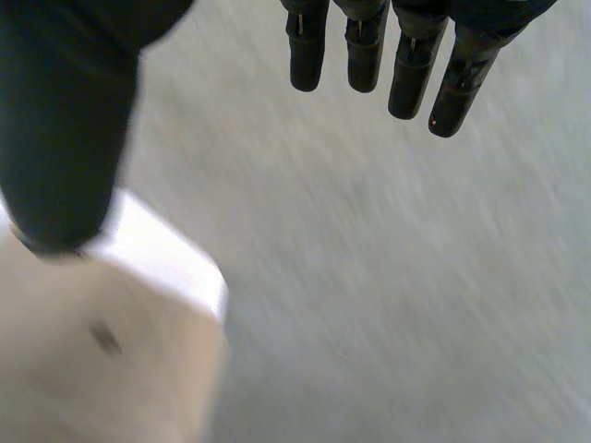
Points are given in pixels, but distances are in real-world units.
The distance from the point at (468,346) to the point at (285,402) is 424mm.
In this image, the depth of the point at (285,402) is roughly 824mm.
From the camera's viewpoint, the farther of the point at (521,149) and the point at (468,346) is the point at (468,346).
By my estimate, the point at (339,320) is 733mm from the camera.
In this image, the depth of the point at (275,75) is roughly 531mm.
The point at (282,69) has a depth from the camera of 529mm.
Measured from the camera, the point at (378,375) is 807mm away.
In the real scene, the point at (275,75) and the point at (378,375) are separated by 659mm, point to point.
